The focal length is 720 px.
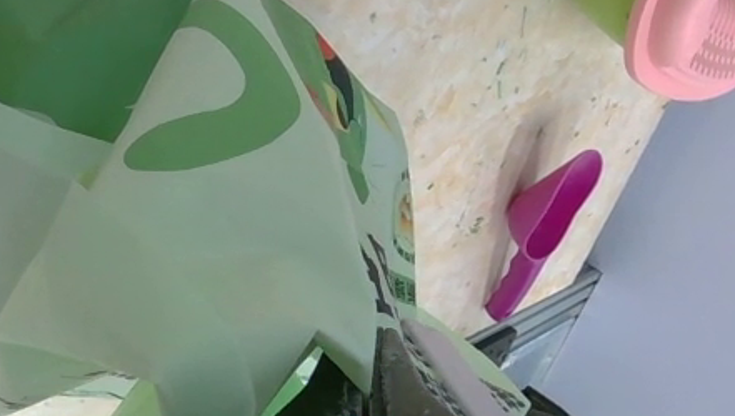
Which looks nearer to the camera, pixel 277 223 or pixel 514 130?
pixel 277 223

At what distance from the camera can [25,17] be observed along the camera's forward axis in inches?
6.94

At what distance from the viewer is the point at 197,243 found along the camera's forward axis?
0.122 metres

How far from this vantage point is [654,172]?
89.4 centimetres

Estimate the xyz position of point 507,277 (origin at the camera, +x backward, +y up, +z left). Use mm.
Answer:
(-680, -66, -133)

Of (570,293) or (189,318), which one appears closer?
(189,318)

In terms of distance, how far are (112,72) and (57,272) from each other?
6.2 centimetres

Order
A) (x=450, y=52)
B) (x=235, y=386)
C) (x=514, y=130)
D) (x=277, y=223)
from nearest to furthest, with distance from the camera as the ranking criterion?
1. (x=235, y=386)
2. (x=277, y=223)
3. (x=450, y=52)
4. (x=514, y=130)

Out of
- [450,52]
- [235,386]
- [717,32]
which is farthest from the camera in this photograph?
[717,32]

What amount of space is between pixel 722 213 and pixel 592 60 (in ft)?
1.205

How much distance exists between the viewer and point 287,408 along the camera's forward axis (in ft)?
0.320

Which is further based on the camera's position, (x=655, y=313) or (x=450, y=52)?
(x=655, y=313)

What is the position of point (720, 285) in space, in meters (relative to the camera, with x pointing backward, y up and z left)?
(-0.864, -0.094, -0.429)

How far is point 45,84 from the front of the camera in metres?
0.165

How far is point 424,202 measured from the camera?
52.2cm

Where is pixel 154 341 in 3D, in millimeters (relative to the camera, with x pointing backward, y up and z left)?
(-110, -21, 33)

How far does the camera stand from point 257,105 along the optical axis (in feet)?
0.477

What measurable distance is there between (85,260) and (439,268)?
49.2 cm

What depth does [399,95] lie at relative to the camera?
1.416ft

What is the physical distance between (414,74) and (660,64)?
15.4 cm

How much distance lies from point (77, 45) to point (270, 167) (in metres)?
0.066

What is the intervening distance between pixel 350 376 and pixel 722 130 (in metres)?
0.838

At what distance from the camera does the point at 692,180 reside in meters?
0.865
